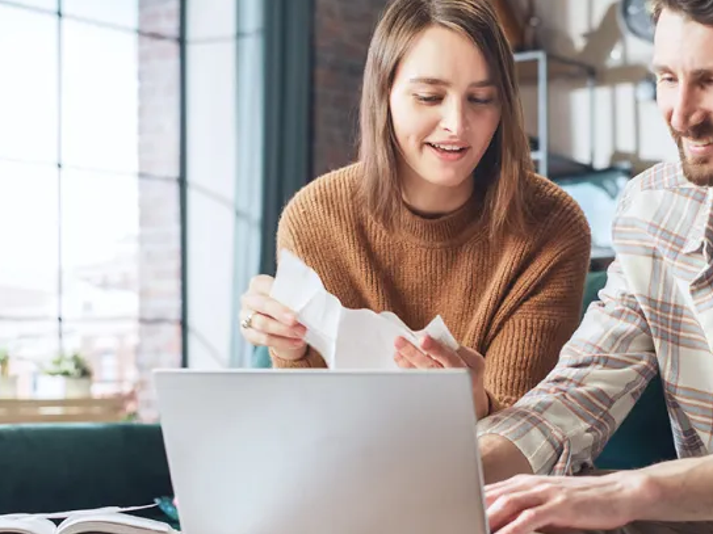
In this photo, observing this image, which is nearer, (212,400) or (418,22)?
(212,400)

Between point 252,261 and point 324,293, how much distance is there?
299cm

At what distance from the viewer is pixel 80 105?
15.5 feet

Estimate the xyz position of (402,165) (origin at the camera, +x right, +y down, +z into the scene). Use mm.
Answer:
(76, -166, 2249)

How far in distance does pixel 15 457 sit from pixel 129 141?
2.70 meters

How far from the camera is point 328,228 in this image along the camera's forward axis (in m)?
2.26

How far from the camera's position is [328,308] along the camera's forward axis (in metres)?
1.74

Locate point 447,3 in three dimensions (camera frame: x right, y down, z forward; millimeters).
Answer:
(144, -418, 2165)

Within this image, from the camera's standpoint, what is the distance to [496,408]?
2024mm

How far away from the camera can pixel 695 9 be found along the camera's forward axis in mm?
1661

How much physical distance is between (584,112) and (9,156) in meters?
2.12

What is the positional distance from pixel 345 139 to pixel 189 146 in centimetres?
62

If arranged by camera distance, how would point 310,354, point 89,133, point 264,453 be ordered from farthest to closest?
1. point 89,133
2. point 310,354
3. point 264,453

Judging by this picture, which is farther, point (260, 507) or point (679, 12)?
point (679, 12)

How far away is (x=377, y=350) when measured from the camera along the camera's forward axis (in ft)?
5.42

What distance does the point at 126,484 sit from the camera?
8.19ft

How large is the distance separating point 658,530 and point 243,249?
10.4 feet

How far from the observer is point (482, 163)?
2225 millimetres

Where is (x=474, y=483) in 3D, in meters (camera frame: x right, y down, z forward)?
(0.10, 0.18, 1.14)

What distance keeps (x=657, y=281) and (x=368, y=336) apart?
1.48ft

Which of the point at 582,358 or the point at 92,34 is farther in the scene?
the point at 92,34

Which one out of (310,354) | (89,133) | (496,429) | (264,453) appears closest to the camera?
(264,453)

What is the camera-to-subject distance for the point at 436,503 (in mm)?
1159
